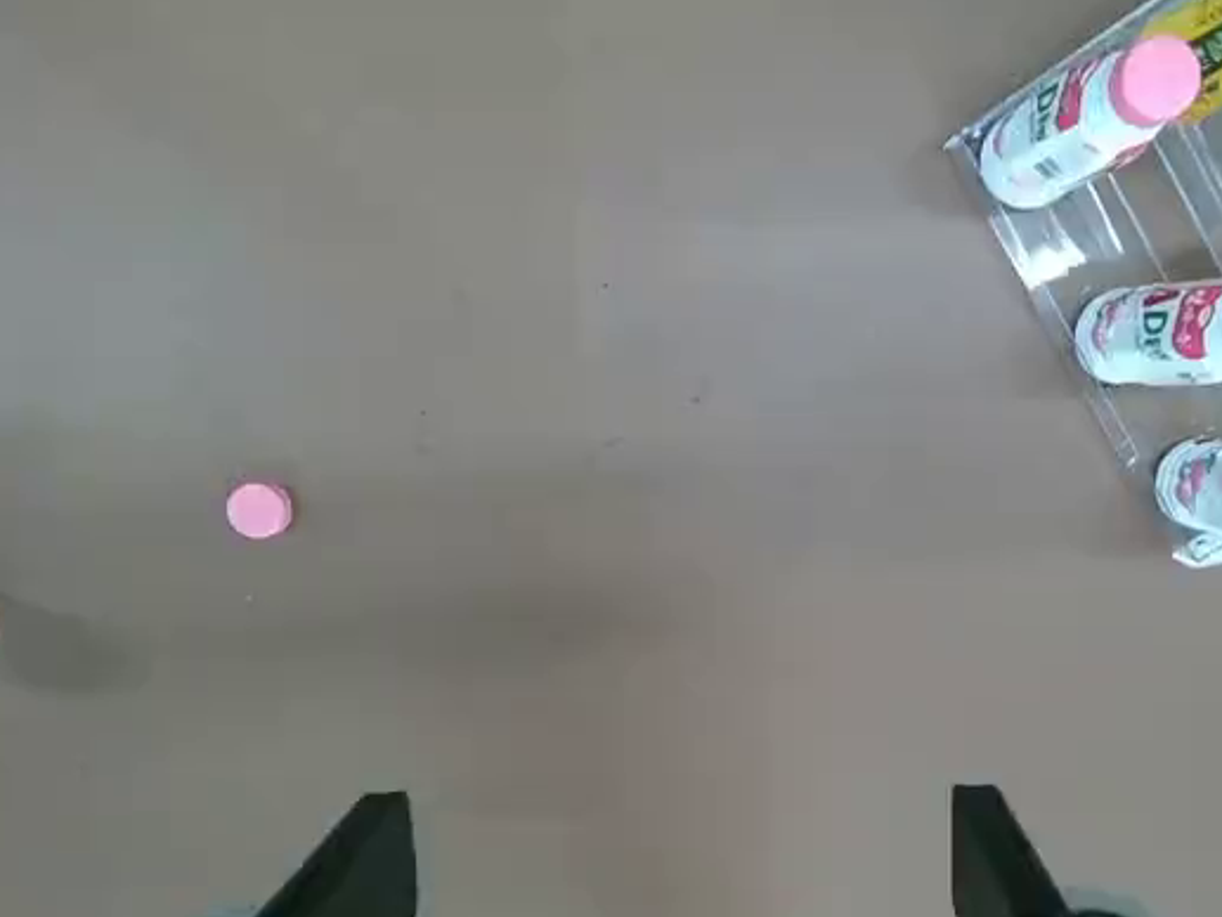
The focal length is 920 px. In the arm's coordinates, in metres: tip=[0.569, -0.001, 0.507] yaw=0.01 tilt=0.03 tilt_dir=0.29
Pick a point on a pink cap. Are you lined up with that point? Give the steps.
Pink cap: pixel (1154, 86)
Going straight down, the gripper lands at: (709, 477)
Error right in the picture: about 0.219 m
Error up in the picture: about 0.209 m
Picture right, in the arm's axes = (cos(yaw), sin(yaw)) = (cos(0.01), sin(0.01)) = (1.000, 0.010)
Picture up, in the arm's axes = (-sin(yaw), cos(yaw)) = (-0.010, 1.000)
Move = error right * picture right + error up * picture up = 0.219 * (1.000, 0.010) + 0.209 * (-0.010, 1.000) = (0.217, 0.211) m
Goal = tip + move = (0.569, -0.001) + (0.217, 0.211) = (0.786, 0.210) m
Distance to move = sqrt(0.217^2 + 0.211^2) = 0.303 m
Lined up (within 0.02 m)? 0.303 >= 0.02, so no
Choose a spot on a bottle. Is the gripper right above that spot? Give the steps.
Bottle: pixel (1206, 329)
Going straight down, the gripper lands at: (709, 477)
Error right in the picture: about 0.270 m
Error up in the picture: about 0.093 m
Picture right, in the arm's axes = (cos(yaw), sin(yaw)) = (cos(0.01), sin(0.01)) = (1.000, 0.010)
Picture up, in the arm's axes = (-sin(yaw), cos(yaw)) = (-0.010, 1.000)
Move = error right * picture right + error up * picture up = 0.270 * (1.000, 0.010) + 0.093 * (-0.010, 1.000) = (0.269, 0.096) m
Goal = tip + move = (0.569, -0.001) + (0.269, 0.096) = (0.838, 0.095) m
Distance to move = sqrt(0.269^2 + 0.096^2) = 0.286 m
Lined up (within 0.02 m)? 0.286 >= 0.02, so no
